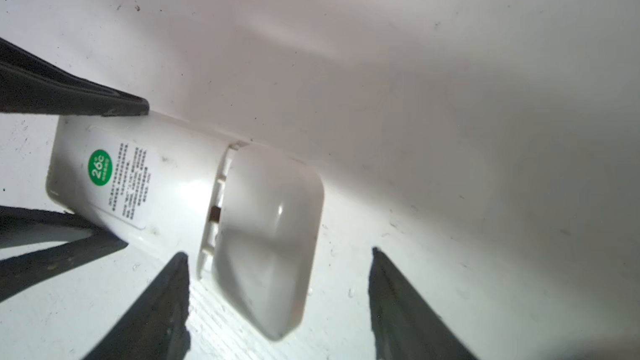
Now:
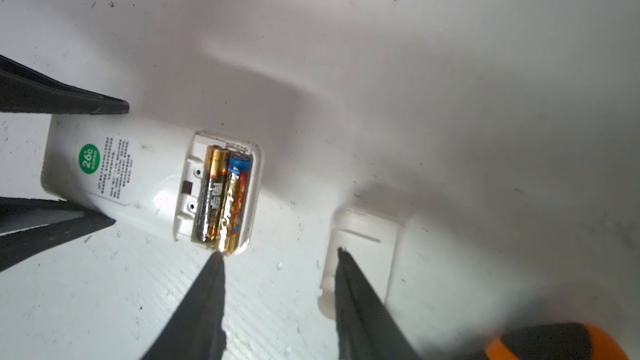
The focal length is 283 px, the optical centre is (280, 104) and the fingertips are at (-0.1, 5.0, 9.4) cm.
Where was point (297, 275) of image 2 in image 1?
[327, 302]
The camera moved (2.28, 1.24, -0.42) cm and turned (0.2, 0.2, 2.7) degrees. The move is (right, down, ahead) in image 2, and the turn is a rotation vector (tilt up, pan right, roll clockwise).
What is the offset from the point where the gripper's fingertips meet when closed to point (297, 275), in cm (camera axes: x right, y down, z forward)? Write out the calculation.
In image 1: (327, 302)
Lens distortion: small
Without the rotation = (327, 302) rotated by (-0.2, -0.2, -2.7) degrees = (335, 301)
Parallax in x = 335 − 297 = 38 px
Pixels from centre = 335 − 280 = 55 px
Depth = (focal length × move right − pixels from centre × move ahead) / parallax = (283 × 2.28 − 55 × (-0.42)) / 38 = (645.24 − (-23.1)) / 38 = 668.34 / 38 = 17.6 cm
Right of the camera ≈ 1.1 cm
Down from the camera ≈ 10.0 cm
Offset = (right, down, depth) − fingertips = (1.1, 10.0, 17.6) − (-0.1, 5.0, 9.4) = (1.2, 5.0, 8.2) cm
Would closing now pinch that exact spot? no
